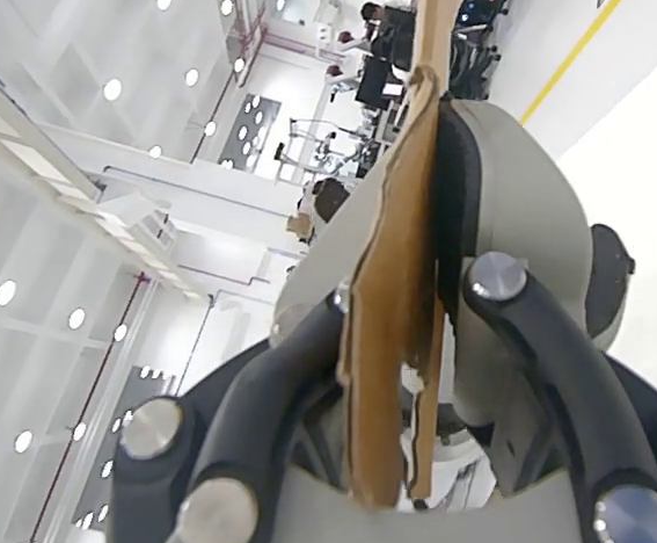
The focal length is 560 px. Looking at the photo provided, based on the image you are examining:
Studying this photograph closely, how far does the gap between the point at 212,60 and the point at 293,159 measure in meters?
1.843

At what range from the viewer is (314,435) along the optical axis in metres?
0.086

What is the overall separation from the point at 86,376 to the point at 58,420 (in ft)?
1.742

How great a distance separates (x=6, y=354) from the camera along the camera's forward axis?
6.244m

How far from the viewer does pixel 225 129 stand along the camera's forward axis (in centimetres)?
729.0

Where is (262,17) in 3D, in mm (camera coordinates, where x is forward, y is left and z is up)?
(7123, 961, 3306)

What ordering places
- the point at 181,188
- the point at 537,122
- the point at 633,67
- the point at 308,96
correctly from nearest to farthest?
the point at 633,67, the point at 537,122, the point at 181,188, the point at 308,96

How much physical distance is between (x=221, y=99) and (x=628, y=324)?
24.313ft

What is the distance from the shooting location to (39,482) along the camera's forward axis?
739.6 cm

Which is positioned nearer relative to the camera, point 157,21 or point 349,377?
point 349,377

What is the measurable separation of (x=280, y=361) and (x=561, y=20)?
331.7 cm

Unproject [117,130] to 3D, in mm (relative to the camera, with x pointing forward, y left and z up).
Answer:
(6570, 2375, 1585)

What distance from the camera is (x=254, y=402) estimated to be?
81 mm

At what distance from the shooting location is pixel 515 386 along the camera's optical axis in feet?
0.296

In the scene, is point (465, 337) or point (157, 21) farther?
point (157, 21)

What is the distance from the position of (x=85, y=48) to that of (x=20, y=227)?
71.65 inches

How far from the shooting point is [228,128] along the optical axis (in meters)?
7.272

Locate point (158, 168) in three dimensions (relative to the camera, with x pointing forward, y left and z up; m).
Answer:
(6.141, 1.784, 1.081)

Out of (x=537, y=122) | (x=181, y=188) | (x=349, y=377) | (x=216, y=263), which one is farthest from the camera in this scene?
(x=216, y=263)

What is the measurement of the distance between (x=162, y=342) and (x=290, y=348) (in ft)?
26.869

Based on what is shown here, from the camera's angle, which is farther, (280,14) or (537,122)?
(280,14)

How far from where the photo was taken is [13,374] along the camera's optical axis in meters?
6.436

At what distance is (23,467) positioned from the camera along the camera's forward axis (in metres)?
7.062
